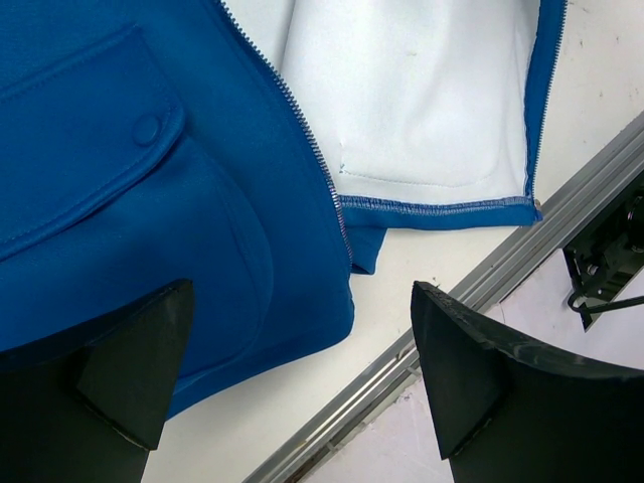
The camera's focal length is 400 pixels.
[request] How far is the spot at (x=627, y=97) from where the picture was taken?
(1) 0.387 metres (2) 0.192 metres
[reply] (1)
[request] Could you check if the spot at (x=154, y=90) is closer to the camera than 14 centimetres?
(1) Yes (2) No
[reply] (2)
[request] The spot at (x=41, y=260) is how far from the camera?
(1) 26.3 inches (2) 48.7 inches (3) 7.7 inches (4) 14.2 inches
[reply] (3)
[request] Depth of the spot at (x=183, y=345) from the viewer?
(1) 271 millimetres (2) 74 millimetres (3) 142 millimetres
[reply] (3)
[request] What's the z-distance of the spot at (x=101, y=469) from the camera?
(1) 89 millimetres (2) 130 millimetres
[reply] (1)
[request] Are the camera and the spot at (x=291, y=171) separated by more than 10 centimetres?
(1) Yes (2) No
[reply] (1)
